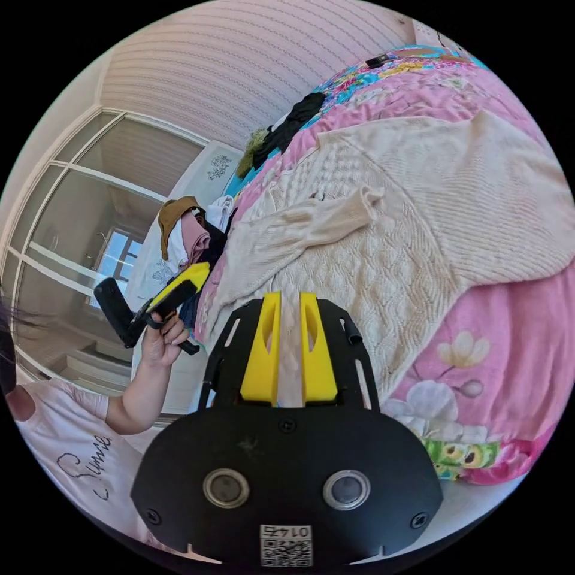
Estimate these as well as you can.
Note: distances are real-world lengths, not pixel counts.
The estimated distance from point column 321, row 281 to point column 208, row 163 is 225.1 cm.
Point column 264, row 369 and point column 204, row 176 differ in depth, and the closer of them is point column 264, row 369.
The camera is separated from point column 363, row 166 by 25.3 cm.
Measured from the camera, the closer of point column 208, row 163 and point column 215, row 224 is point column 215, row 224.
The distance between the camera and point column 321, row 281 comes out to 27.1 cm.
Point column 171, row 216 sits 74.3 cm from the camera.
